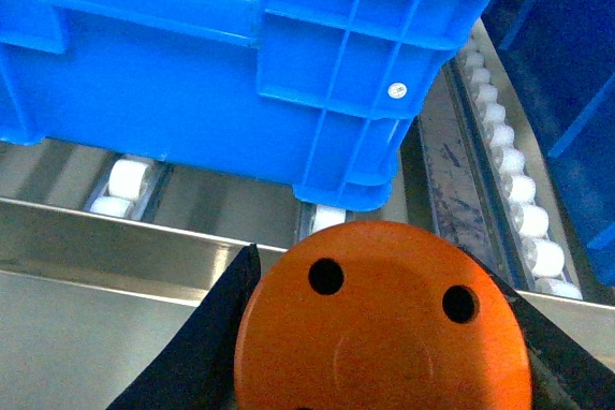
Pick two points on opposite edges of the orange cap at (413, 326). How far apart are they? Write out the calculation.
Real size ≈ 4.3 cm
Edge pixels: (240, 326), (518, 326)
Size in pixels = 518 - 240 = 278 px
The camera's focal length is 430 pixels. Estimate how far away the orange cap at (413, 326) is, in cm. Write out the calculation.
Depth = focal length × real size / size in pixels = 430 × 4.3 / 278 = 6.7 cm
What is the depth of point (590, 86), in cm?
35.8
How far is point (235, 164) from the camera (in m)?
0.289
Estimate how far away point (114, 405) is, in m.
0.061
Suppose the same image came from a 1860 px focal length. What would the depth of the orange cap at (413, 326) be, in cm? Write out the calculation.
Depth = focal length × real size / size in pixels = 1860 × 4.3 / 278 = 28.8 cm
